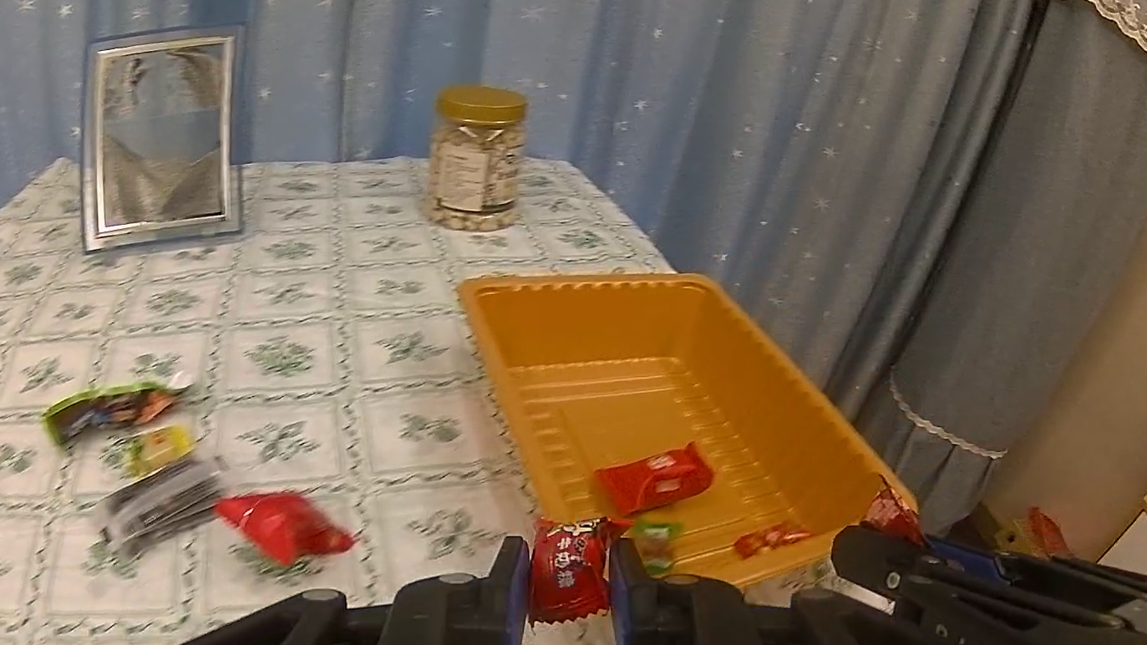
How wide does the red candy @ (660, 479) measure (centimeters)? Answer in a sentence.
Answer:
Side to side, the width of the red candy @ (660, 479) is about 3.1 cm.
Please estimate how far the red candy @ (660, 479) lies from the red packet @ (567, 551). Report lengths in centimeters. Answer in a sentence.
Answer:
The real-world distance between the red candy @ (660, 479) and the red packet @ (567, 551) is approximately 22.5 cm.
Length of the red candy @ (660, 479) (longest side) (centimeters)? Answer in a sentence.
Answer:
In real life, the red candy @ (660, 479) is about 6.2 cm long.
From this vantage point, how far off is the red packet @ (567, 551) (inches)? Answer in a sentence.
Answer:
In this image, the depth of the red packet @ (567, 551) is roughly 5.8 in.
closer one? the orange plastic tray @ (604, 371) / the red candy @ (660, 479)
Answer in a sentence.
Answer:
Of the orange plastic tray @ (604, 371) and the red candy @ (660, 479), the camera is closer to the red candy.
